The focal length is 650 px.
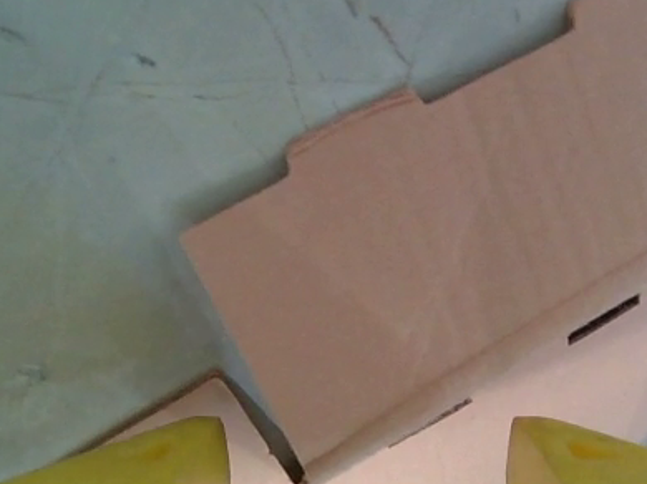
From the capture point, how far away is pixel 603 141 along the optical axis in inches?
3.81

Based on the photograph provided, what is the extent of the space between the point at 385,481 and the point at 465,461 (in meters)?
0.031

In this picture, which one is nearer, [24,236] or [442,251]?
[24,236]

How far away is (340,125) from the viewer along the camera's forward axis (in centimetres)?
7.9

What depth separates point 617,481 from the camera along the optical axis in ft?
0.230

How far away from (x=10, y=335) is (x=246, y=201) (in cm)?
3.1

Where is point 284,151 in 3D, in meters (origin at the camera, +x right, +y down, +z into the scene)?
(-0.005, -0.011, 0.079)

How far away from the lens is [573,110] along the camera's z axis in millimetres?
93

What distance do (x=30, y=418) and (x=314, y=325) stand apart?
3.9cm

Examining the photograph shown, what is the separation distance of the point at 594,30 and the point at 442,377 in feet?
0.179

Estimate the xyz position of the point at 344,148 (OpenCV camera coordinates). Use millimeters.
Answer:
(3, -12, 80)

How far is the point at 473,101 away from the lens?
0.085 metres

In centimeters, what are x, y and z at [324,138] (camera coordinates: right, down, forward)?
(0.0, -1.3, 7.9)

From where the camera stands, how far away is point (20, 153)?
62mm

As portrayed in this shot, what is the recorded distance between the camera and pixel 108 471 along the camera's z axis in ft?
0.250

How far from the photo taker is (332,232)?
0.083 metres

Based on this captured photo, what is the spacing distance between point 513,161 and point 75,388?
67mm

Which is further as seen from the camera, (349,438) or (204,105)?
(349,438)

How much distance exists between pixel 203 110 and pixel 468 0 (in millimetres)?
35

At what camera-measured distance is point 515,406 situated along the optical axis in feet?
0.551
